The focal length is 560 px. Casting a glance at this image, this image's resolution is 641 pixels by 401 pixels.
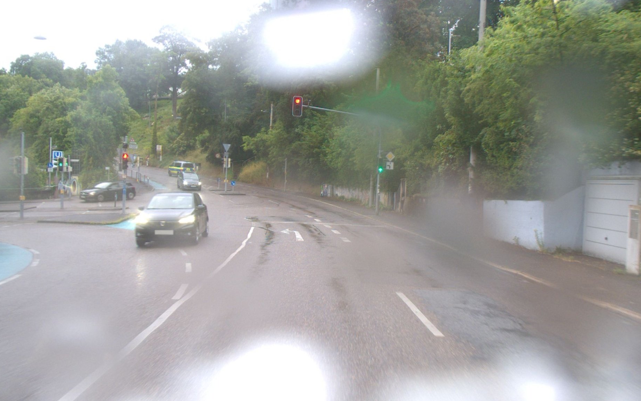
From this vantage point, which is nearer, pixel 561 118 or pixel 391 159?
pixel 561 118

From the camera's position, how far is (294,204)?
148 ft

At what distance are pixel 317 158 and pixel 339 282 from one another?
39.5 meters

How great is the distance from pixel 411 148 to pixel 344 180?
15550 millimetres

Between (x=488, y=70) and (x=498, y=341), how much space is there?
1171 centimetres

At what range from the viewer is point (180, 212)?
17.3 m

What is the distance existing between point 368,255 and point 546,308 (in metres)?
6.92

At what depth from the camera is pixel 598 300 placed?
9.58 m

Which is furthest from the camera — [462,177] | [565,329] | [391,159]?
[391,159]

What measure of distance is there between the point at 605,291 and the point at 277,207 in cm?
3145

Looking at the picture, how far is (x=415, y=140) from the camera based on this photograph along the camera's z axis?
3365 centimetres

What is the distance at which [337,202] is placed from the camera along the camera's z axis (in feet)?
156

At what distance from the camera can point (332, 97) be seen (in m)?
53.8

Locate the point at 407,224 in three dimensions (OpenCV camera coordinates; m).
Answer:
(4.45, 1.16, 28.62)

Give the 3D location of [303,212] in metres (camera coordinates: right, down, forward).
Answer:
(-1.08, 0.75, 36.11)

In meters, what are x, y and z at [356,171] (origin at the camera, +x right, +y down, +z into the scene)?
(2.67, -1.99, 40.94)

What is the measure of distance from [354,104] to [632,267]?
4222 cm

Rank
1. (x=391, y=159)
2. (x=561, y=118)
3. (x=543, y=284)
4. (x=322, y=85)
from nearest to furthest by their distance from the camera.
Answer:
(x=543, y=284) < (x=561, y=118) < (x=391, y=159) < (x=322, y=85)

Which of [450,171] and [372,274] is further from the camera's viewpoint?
[450,171]

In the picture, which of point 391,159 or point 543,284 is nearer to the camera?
point 543,284

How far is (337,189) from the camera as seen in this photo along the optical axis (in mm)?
49989

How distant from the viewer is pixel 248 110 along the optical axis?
76.4 m

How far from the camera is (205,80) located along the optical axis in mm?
79612
